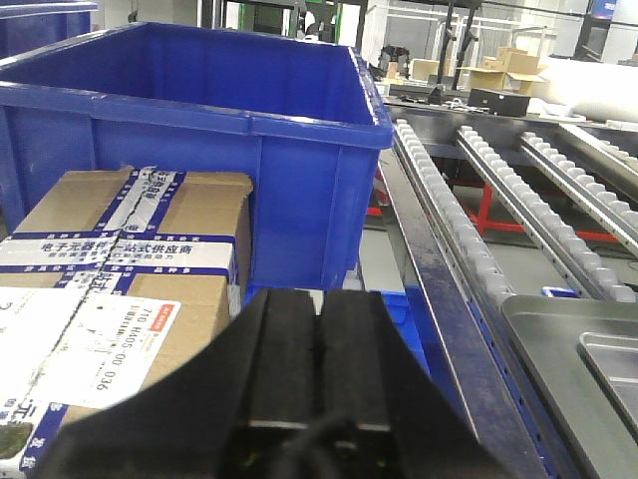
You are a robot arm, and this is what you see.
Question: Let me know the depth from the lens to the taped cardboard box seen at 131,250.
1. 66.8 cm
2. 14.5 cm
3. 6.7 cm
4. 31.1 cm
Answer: 4

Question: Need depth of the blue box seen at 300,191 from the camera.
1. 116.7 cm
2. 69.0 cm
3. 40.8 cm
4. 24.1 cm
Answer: 3

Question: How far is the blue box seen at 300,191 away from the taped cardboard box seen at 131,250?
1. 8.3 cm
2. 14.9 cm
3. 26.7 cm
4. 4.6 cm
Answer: 2

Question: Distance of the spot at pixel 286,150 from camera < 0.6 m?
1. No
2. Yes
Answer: 2

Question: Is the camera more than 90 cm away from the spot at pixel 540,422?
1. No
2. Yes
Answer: 1

